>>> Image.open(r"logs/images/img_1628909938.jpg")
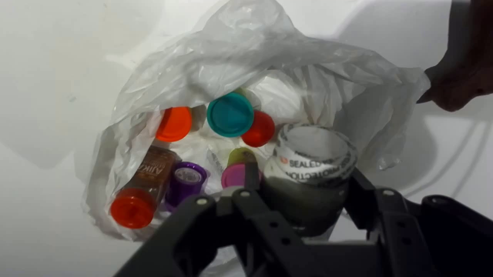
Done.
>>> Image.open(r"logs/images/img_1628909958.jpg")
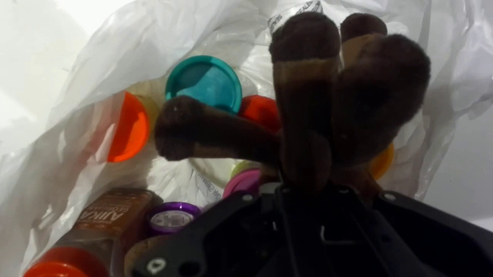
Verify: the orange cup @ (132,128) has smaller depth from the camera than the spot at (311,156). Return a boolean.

False

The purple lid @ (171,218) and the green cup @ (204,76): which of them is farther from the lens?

The purple lid.

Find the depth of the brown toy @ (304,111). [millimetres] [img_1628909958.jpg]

104 mm.

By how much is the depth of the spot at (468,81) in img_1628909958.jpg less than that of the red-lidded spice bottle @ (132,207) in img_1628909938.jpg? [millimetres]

49 mm.

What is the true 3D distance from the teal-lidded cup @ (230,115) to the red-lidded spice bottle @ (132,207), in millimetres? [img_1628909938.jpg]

138 mm.

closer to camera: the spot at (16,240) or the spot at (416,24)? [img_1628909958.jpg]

The spot at (16,240).

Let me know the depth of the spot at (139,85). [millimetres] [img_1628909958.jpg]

236 mm.

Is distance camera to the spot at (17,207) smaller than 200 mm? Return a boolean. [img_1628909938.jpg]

False

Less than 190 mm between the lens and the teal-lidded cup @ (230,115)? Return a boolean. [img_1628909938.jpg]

False

